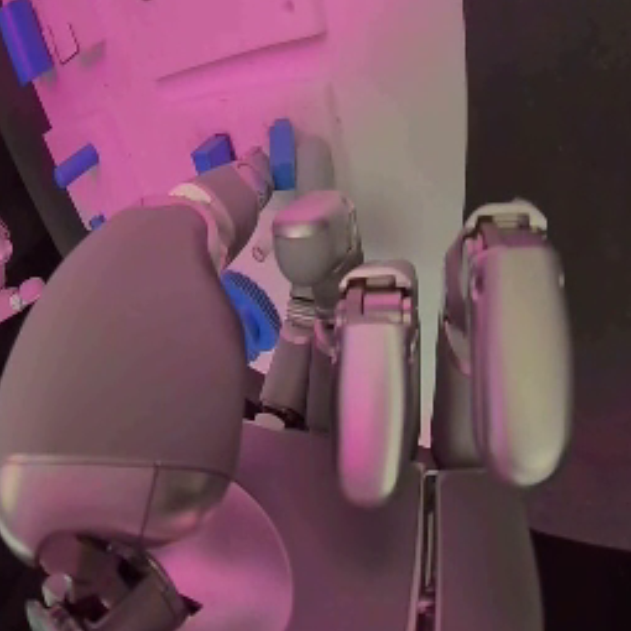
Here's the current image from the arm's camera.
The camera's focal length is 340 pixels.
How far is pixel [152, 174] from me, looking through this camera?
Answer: Somewhere near 214 mm.
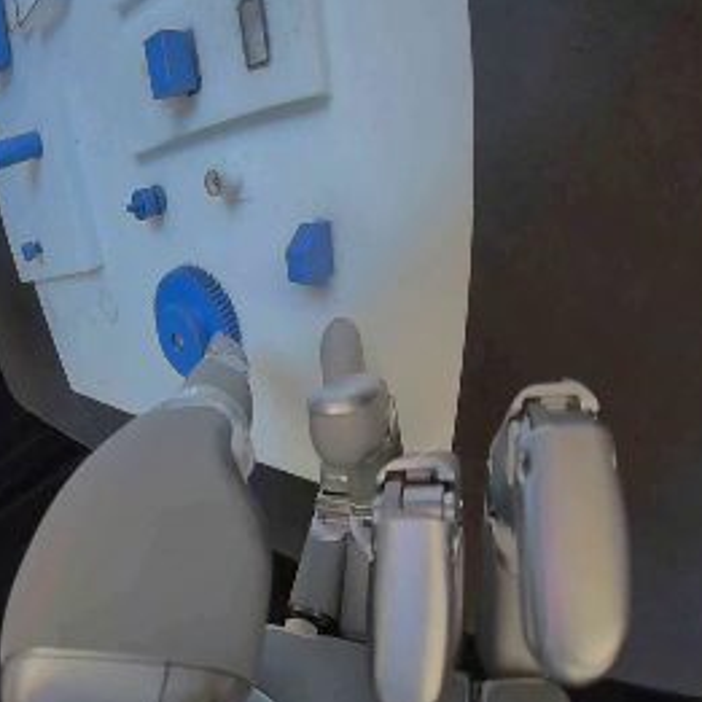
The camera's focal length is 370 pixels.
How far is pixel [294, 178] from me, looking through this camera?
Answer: Somewhere near 151 mm.
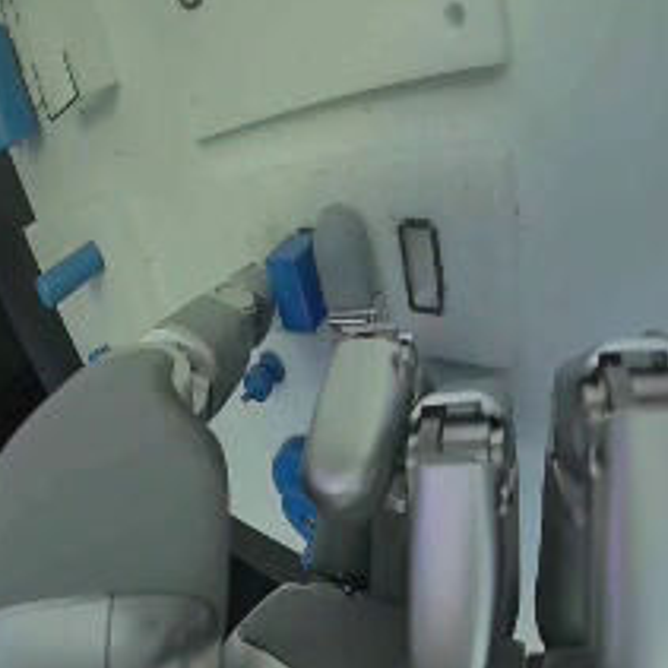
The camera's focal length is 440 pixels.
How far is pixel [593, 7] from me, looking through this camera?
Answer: Somewhere near 74 mm.
